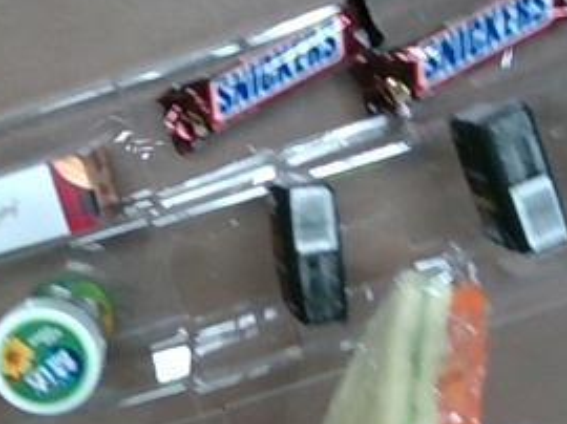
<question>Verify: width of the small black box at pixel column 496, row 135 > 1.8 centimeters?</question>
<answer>Yes</answer>
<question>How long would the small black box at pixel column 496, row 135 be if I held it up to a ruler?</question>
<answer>7.8 centimeters</answer>
